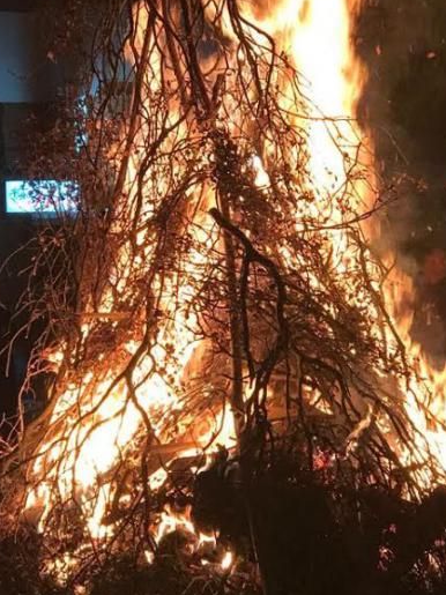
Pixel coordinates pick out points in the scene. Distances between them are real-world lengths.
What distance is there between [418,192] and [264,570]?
7.32 feet

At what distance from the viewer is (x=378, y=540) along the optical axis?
4.91m

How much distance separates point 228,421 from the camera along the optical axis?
215 inches

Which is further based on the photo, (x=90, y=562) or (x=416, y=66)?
(x=416, y=66)

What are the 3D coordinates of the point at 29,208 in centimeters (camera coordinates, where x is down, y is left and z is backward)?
(-52, 112, -634)

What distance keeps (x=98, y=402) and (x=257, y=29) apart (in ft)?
6.54

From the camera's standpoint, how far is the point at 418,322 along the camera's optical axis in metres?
9.54

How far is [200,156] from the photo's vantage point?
5.13 meters

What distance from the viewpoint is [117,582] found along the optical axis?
486cm

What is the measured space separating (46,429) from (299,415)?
49.5 inches

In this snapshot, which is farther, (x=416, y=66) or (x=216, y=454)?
(x=416, y=66)

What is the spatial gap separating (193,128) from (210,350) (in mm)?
1091

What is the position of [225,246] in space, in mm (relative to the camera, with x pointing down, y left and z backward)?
(-238, -14, -5124)

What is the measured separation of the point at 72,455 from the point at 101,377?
40cm

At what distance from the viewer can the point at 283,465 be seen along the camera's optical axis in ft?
16.1

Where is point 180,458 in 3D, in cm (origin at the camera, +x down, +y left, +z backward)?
(76, 20, -526)

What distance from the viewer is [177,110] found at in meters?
5.44

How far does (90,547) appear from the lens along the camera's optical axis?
5115 mm

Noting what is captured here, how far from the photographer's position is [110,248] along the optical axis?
5.37 m

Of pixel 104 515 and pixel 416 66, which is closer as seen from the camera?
pixel 104 515

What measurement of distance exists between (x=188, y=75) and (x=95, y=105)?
1.71 feet
